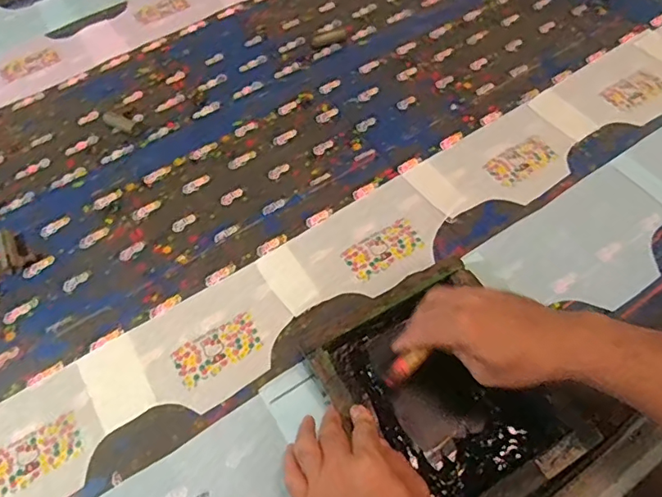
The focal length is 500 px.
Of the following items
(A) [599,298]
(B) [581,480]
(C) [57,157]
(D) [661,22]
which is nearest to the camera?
(B) [581,480]

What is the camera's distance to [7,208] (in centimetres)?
72.2

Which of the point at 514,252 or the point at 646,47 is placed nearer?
the point at 514,252

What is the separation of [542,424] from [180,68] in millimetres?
762

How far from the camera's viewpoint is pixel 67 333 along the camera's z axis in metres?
0.613

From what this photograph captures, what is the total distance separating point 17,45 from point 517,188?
0.911 meters

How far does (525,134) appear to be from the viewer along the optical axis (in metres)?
0.738

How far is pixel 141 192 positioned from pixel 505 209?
50.8 cm

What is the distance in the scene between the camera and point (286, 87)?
821mm

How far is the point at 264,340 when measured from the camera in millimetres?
592

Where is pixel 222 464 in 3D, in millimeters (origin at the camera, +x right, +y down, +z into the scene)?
(-113, 225, 525)

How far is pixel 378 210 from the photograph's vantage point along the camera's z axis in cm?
68.1

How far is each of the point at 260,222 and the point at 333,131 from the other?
7.38 inches

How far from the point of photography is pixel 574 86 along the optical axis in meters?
0.780

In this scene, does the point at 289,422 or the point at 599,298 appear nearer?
the point at 289,422

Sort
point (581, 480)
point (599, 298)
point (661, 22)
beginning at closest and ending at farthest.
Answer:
point (581, 480) < point (599, 298) < point (661, 22)

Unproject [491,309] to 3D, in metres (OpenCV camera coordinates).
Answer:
(0.141, 0.053, 0.440)

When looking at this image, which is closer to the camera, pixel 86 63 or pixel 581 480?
pixel 581 480

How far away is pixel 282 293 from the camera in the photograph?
2.035 ft

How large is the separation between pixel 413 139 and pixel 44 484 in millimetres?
621

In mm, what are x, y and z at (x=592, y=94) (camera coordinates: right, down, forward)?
(402, -236, 775)

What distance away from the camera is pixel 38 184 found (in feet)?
2.448

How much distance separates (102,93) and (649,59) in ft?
2.923
